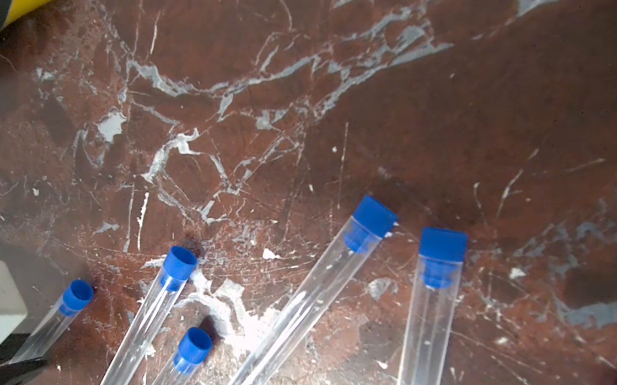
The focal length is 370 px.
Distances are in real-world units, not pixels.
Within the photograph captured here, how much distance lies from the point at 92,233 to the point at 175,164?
0.07 metres

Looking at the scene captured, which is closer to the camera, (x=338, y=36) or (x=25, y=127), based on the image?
(x=338, y=36)

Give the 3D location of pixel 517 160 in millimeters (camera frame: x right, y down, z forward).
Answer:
(74, -10, 155)

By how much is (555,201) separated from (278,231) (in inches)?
4.15

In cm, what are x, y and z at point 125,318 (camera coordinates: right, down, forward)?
(-11.0, 7.0, 20.3)

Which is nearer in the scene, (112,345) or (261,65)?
(261,65)

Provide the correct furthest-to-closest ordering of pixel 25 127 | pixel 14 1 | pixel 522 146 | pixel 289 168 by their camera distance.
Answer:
pixel 25 127
pixel 14 1
pixel 289 168
pixel 522 146

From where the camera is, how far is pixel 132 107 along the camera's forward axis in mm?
200

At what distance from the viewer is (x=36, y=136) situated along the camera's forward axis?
0.22 meters

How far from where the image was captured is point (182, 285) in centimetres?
18.6

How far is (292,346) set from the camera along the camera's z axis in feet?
0.57

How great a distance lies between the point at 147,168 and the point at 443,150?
0.481 feet

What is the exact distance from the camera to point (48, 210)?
0.22 meters

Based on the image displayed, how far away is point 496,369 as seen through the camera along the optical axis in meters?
0.16

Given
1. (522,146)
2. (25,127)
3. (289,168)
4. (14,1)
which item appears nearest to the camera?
(522,146)

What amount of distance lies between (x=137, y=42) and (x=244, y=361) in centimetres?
17.1

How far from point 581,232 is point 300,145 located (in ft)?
0.35

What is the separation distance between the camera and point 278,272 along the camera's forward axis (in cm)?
17.8

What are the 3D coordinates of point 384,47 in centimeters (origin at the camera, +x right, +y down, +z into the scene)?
(2.9, -5.5, 16.7)

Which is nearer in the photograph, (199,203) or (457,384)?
(457,384)

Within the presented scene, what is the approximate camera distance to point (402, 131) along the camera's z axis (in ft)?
0.54

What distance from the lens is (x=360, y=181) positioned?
0.555 ft

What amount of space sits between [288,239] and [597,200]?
0.11 meters
